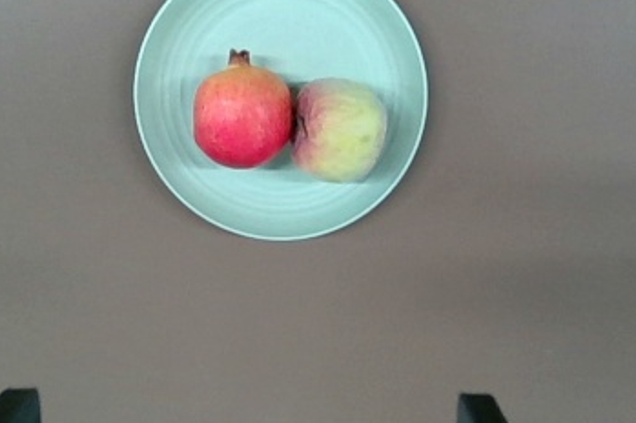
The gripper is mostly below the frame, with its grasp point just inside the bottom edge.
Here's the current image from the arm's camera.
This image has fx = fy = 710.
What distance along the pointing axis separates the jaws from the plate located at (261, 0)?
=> 40.4 cm.
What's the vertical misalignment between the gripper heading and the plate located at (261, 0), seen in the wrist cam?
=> Up 13.2 cm.
